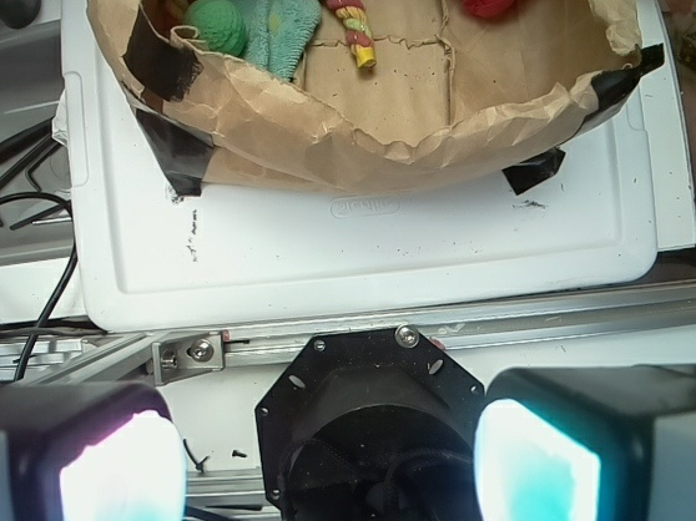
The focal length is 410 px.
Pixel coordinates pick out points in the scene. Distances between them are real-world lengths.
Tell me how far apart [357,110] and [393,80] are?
34 millimetres

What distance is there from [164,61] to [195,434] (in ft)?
0.843

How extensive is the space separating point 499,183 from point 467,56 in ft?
0.308

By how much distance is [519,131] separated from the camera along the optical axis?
0.190m

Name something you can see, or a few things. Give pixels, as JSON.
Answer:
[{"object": "wide brown bag", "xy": [346, 135]}, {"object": "metal rail", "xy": [533, 332]}, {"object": "white tray", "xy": [371, 258]}]

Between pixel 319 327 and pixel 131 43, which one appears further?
pixel 319 327

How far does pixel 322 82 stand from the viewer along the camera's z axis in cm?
28.9

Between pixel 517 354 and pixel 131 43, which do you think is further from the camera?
pixel 517 354

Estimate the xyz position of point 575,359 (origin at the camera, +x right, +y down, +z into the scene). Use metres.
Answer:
(0.167, 0.072, 0.306)

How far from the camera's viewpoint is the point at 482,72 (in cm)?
29.6

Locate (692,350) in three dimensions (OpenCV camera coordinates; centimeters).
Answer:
(26.6, 6.9, 31.1)

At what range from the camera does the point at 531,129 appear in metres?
0.189

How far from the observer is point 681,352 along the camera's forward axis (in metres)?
0.310

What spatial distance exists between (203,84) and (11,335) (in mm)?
267

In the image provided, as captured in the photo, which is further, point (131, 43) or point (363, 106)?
point (363, 106)

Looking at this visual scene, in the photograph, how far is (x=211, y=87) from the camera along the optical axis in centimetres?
18.0

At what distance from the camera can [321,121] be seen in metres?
0.178

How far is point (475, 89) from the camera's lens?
0.295 m
